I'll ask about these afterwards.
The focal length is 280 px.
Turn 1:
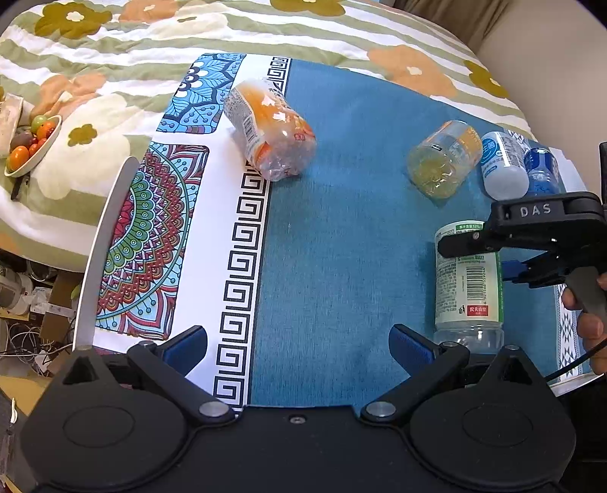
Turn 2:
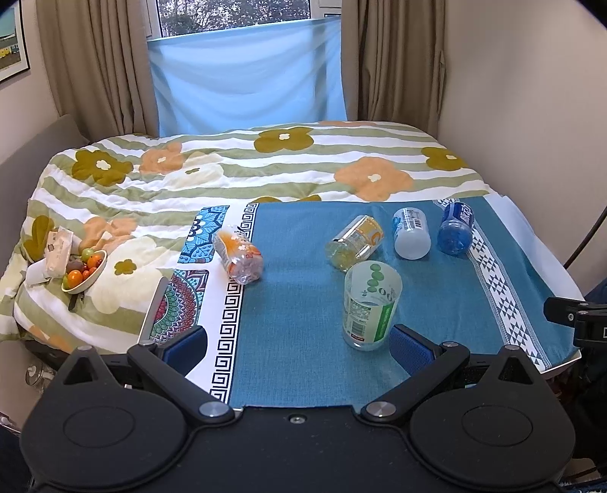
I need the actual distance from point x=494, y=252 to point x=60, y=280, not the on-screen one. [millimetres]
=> 1200
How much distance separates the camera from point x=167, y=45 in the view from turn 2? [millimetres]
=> 1128
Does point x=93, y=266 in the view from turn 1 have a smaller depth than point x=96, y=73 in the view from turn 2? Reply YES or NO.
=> YES
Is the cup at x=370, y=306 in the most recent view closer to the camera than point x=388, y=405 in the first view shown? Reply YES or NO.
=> NO
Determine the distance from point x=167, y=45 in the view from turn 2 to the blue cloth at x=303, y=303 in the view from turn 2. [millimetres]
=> 1672
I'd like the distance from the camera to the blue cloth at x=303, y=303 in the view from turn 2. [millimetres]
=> 415
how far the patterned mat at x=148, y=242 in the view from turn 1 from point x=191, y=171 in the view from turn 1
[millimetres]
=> 80
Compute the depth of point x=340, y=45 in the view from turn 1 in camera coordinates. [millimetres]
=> 630
